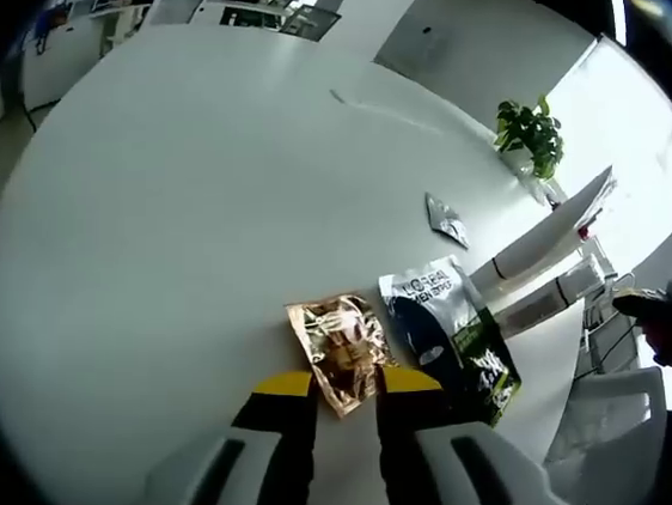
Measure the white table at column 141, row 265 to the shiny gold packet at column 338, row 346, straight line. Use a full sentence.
The Euclidean distance from the white table at column 141, row 265 to the shiny gold packet at column 338, row 346 measures 12.3cm.
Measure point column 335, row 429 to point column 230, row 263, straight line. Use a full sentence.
The Euclidean distance from point column 335, row 429 to point column 230, row 263 measures 11.0cm.
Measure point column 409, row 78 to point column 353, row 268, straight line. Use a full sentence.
The Euclidean distance from point column 409, row 78 to point column 353, row 268 measures 338.8cm.
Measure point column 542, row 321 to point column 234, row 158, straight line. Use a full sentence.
The Euclidean distance from point column 542, row 321 to point column 234, row 158 measures 29.9cm.
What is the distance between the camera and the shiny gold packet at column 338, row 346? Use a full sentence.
Relative to the camera, the shiny gold packet at column 338, row 346 sits at a depth of 13.4cm.
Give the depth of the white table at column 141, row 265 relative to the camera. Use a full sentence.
The white table at column 141, row 265 has a depth from the camera of 11.3cm.
